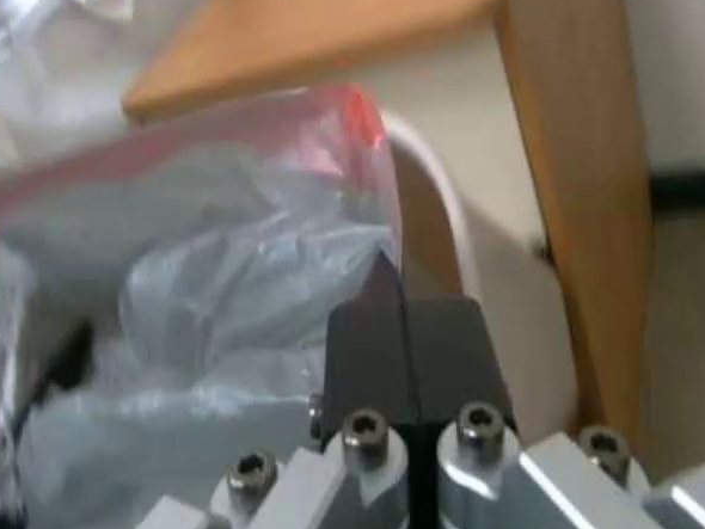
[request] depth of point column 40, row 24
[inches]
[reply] approx. 22.5 in
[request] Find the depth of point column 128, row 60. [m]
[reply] approx. 0.633 m
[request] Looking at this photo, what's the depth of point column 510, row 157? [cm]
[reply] approx. 40.6 cm
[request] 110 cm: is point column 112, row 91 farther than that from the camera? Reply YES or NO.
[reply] NO
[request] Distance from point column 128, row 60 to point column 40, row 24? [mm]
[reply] approx. 91 mm
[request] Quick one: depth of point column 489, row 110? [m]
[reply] approx. 0.392 m
